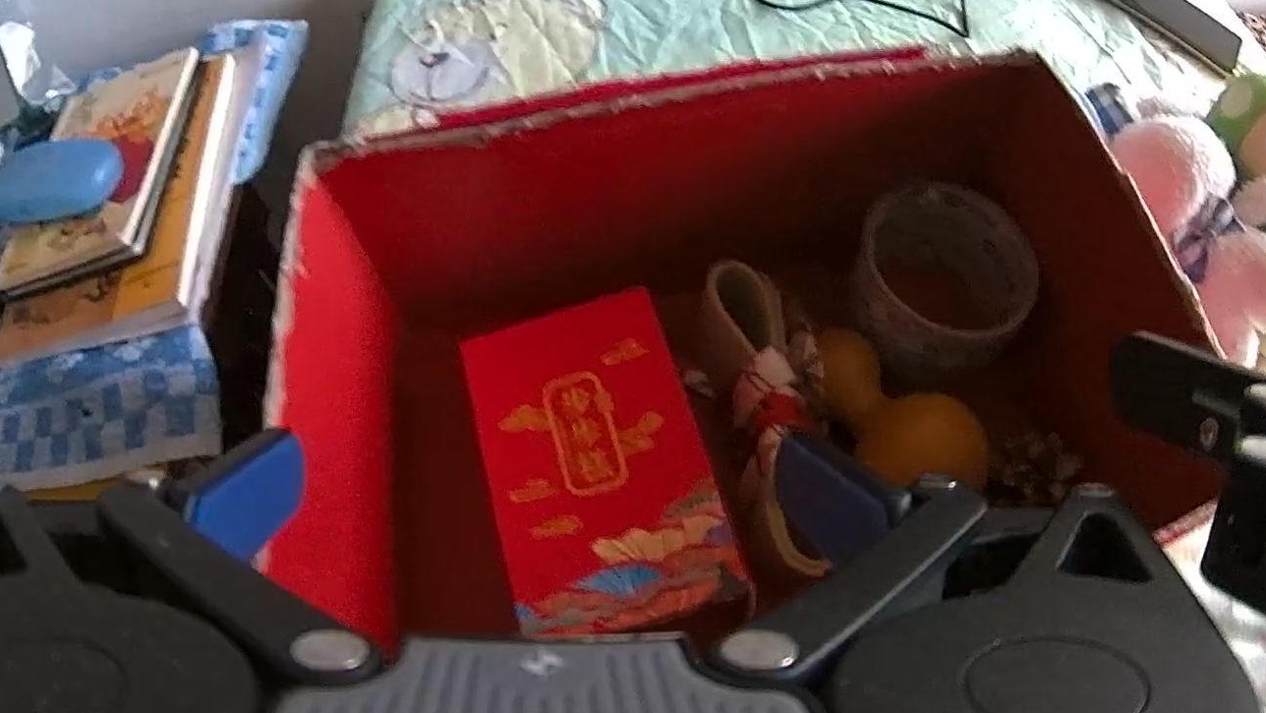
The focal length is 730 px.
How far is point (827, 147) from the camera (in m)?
0.27
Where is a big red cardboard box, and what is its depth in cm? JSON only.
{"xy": [424, 241], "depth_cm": 29.8}
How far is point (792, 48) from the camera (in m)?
0.45
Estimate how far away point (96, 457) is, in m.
0.36
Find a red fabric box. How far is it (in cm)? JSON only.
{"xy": [614, 530], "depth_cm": 24.3}
